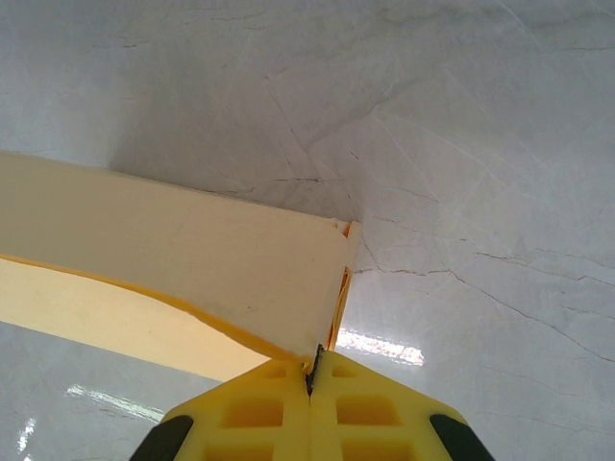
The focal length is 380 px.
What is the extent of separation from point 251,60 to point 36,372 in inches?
10.30

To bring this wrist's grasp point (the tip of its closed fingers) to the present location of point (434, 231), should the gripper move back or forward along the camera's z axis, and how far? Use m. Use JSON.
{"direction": "forward", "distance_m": 0.098}

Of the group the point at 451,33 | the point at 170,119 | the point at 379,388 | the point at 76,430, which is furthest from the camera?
the point at 76,430

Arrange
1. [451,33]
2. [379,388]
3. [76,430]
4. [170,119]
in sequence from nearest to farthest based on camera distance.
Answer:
1. [379,388]
2. [451,33]
3. [170,119]
4. [76,430]

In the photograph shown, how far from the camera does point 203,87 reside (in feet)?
0.659

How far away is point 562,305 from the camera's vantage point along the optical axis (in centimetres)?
18.5

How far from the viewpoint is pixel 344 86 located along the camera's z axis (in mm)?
186

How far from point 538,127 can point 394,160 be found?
66 millimetres

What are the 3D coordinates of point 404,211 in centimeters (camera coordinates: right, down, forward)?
(5.1, -1.0, 19.2)

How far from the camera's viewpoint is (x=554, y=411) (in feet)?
0.643

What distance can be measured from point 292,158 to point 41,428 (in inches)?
10.89

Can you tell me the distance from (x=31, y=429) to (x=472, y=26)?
38.7 centimetres

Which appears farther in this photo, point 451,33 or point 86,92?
point 86,92

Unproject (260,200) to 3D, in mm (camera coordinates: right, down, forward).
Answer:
(-23, -17, 206)

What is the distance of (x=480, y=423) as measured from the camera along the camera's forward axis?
0.206 meters

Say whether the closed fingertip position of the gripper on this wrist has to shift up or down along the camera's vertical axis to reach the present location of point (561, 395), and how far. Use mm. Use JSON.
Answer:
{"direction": "down", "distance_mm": 50}

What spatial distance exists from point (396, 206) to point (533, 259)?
71 mm

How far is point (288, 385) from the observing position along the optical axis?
7.3cm

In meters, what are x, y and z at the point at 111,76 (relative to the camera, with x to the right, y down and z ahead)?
(-0.107, -0.087, 0.210)

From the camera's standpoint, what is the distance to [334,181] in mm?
196

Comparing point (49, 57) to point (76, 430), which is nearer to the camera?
point (49, 57)

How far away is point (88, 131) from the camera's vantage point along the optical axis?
0.221 meters

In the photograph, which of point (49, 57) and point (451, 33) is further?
point (49, 57)

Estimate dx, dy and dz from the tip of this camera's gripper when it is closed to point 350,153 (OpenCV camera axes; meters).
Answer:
(0.022, -0.075, 0.099)

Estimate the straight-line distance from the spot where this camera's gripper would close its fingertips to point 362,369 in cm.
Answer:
1.9

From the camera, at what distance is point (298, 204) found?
203 mm
